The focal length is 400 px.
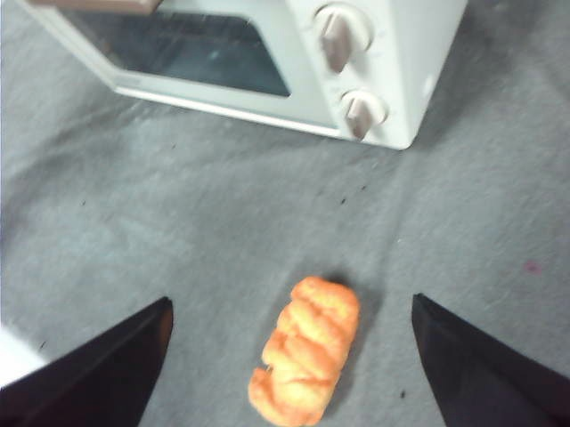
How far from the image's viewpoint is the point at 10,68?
2.131 ft

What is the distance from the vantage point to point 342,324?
29.0 cm

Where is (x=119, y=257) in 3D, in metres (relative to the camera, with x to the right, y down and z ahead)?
(-0.180, 0.047, 0.421)

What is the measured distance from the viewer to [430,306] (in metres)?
0.11

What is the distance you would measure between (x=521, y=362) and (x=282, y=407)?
0.23m

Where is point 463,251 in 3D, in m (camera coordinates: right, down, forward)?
(0.134, 0.031, 0.315)

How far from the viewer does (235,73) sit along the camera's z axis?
1.236 feet

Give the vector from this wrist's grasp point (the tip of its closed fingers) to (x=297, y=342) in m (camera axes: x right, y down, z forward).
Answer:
(0.003, 0.063, 0.163)

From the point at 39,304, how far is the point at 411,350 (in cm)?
38.0

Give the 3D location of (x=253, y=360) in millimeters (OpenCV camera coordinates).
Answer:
(-32, 123, 333)

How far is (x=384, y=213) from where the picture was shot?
13.71 inches

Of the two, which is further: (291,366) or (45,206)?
(45,206)

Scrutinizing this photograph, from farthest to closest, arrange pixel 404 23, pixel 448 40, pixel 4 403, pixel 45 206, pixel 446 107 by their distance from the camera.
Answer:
1. pixel 45 206
2. pixel 446 107
3. pixel 448 40
4. pixel 404 23
5. pixel 4 403

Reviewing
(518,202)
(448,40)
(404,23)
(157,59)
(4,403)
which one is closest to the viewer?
(4,403)

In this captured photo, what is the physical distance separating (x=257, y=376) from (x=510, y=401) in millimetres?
243

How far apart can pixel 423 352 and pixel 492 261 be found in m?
0.23

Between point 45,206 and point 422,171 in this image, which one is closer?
point 422,171

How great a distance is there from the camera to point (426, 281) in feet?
1.03

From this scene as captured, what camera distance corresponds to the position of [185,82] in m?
0.42

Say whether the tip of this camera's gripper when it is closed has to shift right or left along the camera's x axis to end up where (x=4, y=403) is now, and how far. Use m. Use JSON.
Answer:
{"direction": "left", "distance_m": 0.052}

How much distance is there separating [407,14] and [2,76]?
68.4 cm

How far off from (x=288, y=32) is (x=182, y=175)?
22.5cm

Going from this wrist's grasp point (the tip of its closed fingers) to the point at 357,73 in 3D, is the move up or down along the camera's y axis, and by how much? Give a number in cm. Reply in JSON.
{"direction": "up", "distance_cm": 12.3}

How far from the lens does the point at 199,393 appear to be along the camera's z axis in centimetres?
33.6

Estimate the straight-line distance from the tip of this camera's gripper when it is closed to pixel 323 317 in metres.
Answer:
0.17

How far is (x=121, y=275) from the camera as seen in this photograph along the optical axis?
16.17 inches
